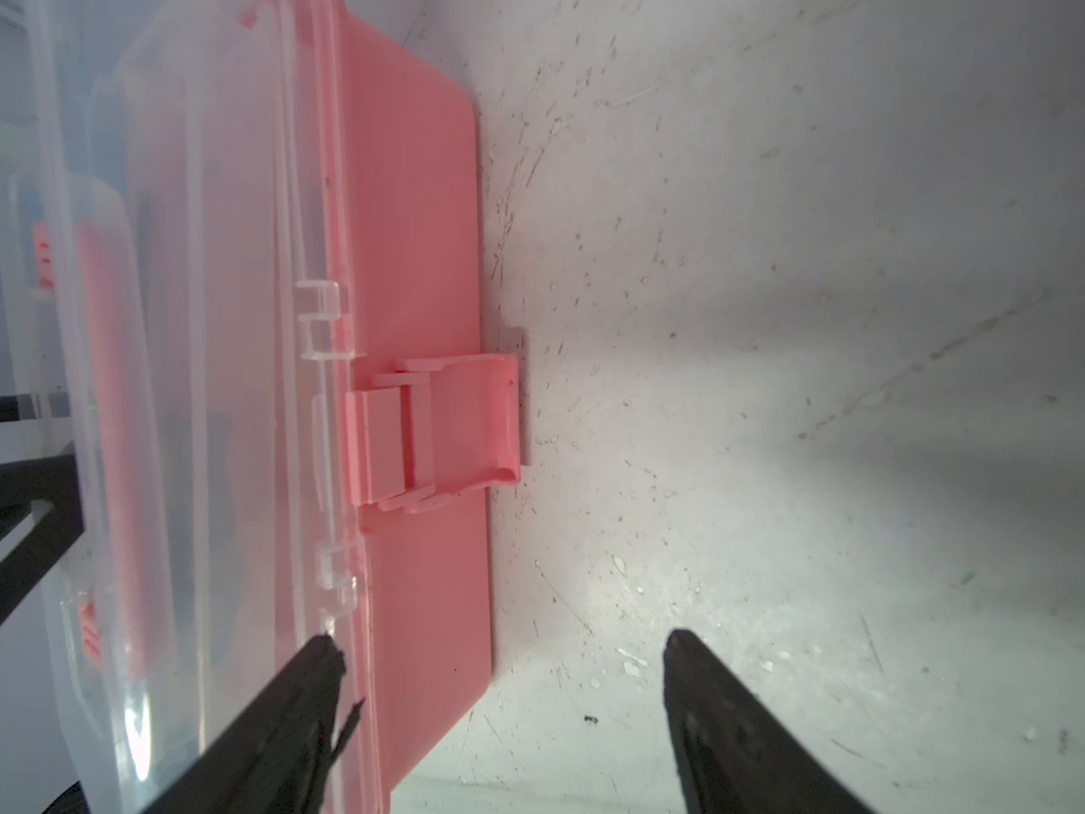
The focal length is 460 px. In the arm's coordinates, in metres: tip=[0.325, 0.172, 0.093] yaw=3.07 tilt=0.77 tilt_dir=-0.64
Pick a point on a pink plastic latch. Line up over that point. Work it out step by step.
Pink plastic latch: pixel (434, 419)
Where the gripper would land: (647, 541)
Gap right in the picture ≈ -0.059 m
Gap up in the picture ≈ 0.039 m
Picture right, in the arm's axes = (cos(yaw), sin(yaw)) = (cos(3.07), sin(3.07)) = (-0.997, 0.072)
Picture up, in the arm's axes = (-sin(yaw), cos(yaw)) = (-0.072, -0.997)
Move = gap right × picture right + gap up × picture up = -0.059 × (-0.997, 0.072) + 0.039 × (-0.072, -0.997) = (0.056, -0.043) m
Goal = tip + move = (0.325, 0.172) + (0.056, -0.043) = (0.381, 0.129) m
Distance to move = √(0.056² + (-0.043)²) = 0.071 m
Lined up before the move (within 0.02 m)? 0.071 ≥ 0.02, so no
